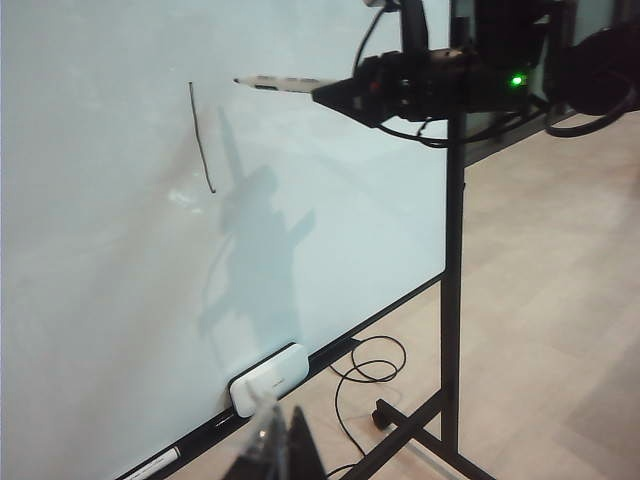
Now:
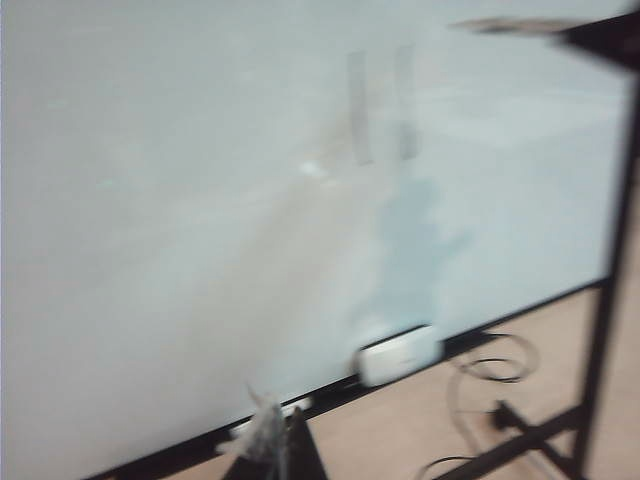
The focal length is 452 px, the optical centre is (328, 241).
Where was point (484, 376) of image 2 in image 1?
[361, 380]
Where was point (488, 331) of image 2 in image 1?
[355, 337]
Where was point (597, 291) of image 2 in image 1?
[440, 284]
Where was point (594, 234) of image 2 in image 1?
[428, 235]
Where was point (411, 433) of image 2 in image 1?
hidden
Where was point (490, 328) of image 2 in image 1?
[356, 334]
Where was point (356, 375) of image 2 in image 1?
[229, 409]
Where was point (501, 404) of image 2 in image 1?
[380, 403]
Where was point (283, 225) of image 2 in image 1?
[125, 266]
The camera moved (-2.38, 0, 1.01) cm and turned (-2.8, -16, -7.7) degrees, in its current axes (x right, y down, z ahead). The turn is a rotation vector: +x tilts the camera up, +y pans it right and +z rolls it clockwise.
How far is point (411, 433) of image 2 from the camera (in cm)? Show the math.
Match in image 1: hidden, so can't triangulate
Estimated depth ≈ 139.7 cm
